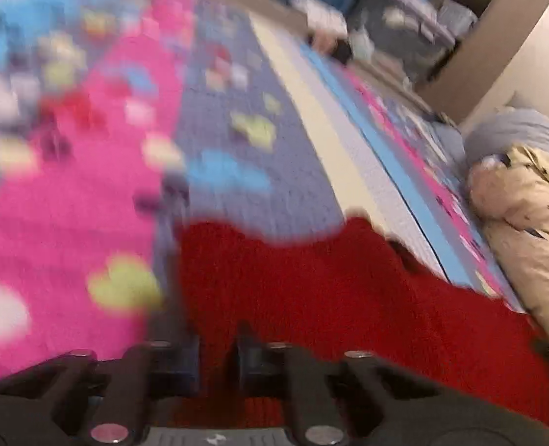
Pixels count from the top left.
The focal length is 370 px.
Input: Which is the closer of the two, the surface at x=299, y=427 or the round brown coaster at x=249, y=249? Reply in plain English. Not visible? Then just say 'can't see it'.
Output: can't see it
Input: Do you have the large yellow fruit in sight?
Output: No.
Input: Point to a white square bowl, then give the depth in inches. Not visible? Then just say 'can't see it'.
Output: can't see it
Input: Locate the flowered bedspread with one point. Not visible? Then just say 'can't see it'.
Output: x=42, y=225
